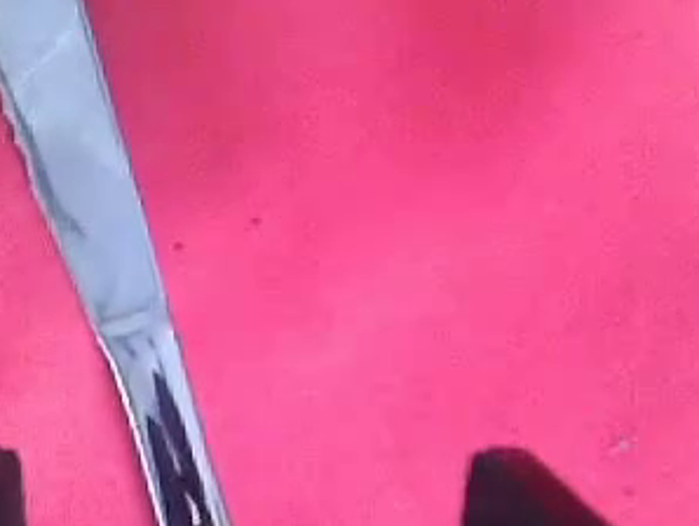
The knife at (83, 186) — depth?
163 millimetres
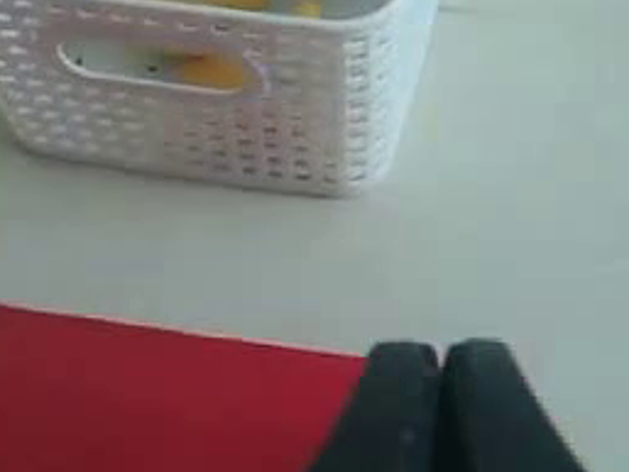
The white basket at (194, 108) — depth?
359 millimetres
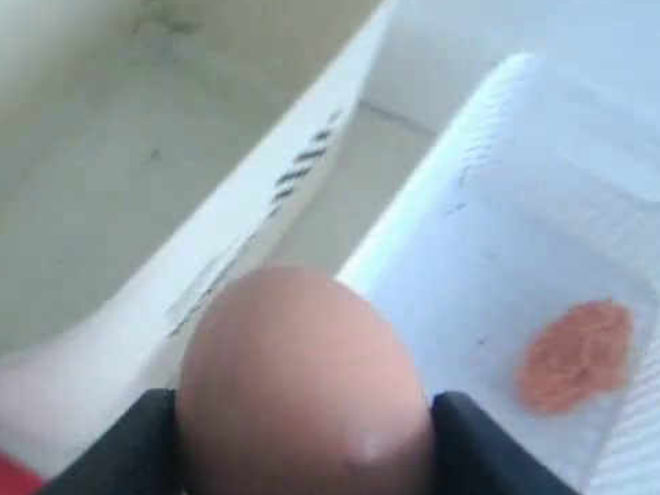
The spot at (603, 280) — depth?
362 millimetres
